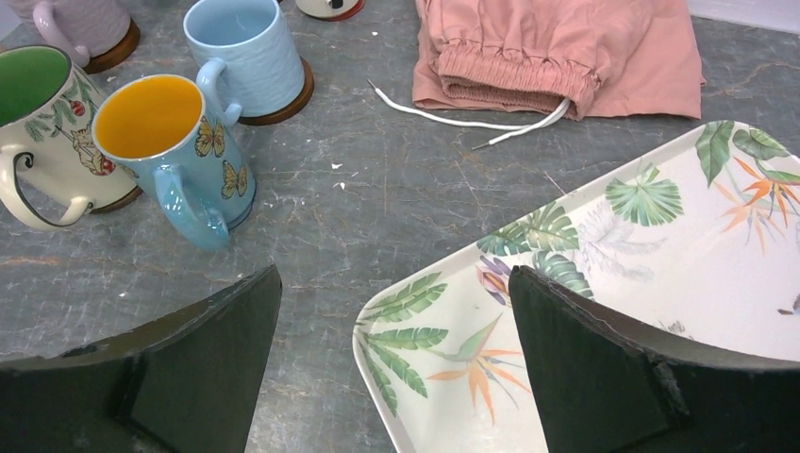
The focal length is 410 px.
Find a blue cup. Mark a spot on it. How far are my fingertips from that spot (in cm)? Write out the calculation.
Where the fingertips would meet: at (393, 273), depth ≈ 15.0 cm
Blue cup: at (159, 134), depth ≈ 35.1 cm
Forward = object depth - fingertip depth = 35.1 - 15.0 = 20.1 cm
Right of the fingertips ≈ -20.5 cm
Down from the fingertips ≈ -9.8 cm
Straight-line distance = √(forward² + right² + down²) = √(20.1² + (-20.5)² + (-9.8)²) = 30.3 cm
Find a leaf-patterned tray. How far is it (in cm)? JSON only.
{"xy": [671, 240], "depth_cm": 36.0}
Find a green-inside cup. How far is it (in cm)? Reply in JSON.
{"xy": [34, 65], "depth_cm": 35.8}
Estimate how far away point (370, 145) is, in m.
0.43
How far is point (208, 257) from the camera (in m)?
0.38
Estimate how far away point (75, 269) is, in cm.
37.5
